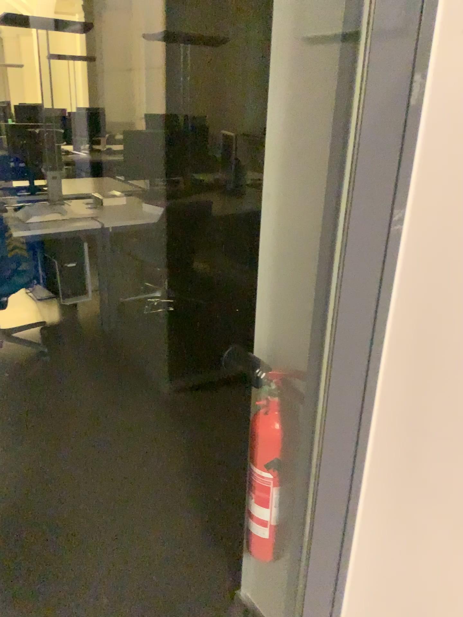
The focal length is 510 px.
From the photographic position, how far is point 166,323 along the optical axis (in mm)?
3574

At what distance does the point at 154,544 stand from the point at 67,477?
0.53m

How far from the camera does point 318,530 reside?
3.28 ft

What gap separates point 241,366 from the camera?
3.08 metres

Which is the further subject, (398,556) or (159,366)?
(159,366)

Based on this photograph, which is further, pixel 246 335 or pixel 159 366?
pixel 246 335

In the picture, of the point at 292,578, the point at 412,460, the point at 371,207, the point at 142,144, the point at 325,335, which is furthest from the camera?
the point at 142,144

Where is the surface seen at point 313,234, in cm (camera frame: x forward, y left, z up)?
(102, -16, 13)

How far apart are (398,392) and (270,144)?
1.85 feet

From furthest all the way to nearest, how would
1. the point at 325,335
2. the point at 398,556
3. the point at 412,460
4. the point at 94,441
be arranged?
the point at 94,441, the point at 398,556, the point at 412,460, the point at 325,335

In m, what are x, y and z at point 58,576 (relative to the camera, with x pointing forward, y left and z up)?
(1.69, 0.57, -0.90)

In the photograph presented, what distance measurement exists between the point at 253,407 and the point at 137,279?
2927 mm

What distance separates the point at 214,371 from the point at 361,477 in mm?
2033

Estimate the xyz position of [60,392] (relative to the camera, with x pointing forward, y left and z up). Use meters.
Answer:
(2.75, 0.91, -0.49)

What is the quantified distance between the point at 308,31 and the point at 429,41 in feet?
0.87

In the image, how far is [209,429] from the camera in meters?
2.49

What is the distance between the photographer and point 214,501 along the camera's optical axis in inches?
79.9

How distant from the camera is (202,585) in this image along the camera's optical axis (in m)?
1.67

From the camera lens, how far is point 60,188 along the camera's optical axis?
404 cm

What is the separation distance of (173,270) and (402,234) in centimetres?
283

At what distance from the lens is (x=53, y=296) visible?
11.4 feet

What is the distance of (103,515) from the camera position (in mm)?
1944

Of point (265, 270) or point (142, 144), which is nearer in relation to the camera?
point (265, 270)
